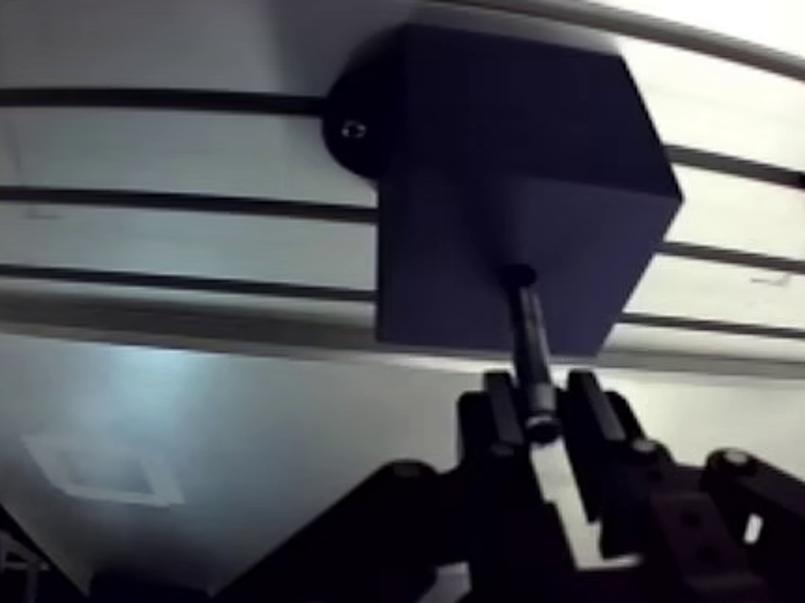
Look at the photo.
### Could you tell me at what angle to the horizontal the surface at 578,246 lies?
0°

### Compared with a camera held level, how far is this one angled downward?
41°

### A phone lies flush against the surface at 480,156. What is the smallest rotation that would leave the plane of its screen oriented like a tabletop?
85°

